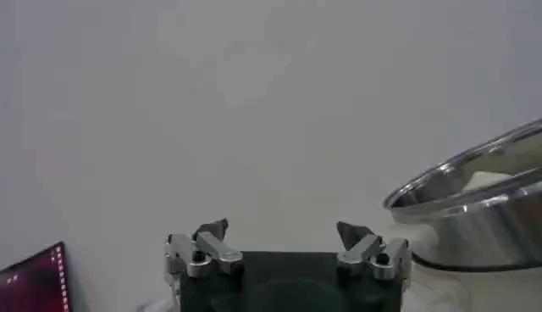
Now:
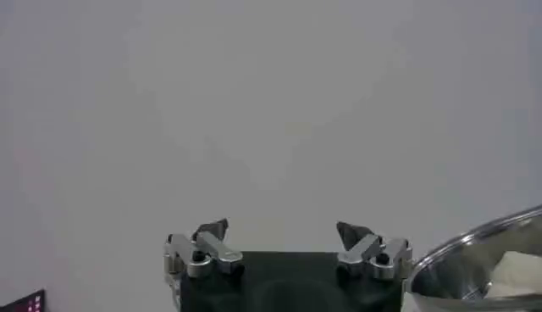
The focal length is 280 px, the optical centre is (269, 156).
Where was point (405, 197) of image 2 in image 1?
[392, 139]
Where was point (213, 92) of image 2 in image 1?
[202, 46]
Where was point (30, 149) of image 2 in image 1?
[26, 113]
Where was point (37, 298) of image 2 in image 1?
[58, 248]
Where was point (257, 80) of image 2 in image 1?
[245, 30]
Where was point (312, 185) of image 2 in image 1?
[304, 132]
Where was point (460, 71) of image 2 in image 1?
[448, 11]
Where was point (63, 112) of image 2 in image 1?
[54, 74]
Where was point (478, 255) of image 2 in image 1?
[453, 180]
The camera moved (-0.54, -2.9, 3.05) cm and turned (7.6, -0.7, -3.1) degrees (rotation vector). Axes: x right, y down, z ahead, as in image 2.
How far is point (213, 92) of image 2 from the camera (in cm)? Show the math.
Same point in image 1: (202, 46)
Lens distortion: small
With the camera's turn undone = (202, 46) rotated by (-7.6, 0.7, 3.1) degrees = (213, 84)
Shift in y = 84 - 92 = -8 px, too small to triangulate
Estimated depth ≈ 67.5 cm
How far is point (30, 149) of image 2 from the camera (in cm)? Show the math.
Same point in image 1: (26, 113)
Lens distortion: small
With the camera's turn undone = (26, 113) rotated by (-7.6, 0.7, 3.1) degrees = (37, 138)
Shift in y = 138 - 149 = -11 px
Pixels from centre = 138 - 156 = -18 px
Depth = (focal length * move down - pixels from centre * move ahead) / shift = (280 * (-2.9) - (-18) * 3.05) / (-11) = (-812 - (-54.9)) / (-11) = -757.1 / (-11) = 68.8 cm
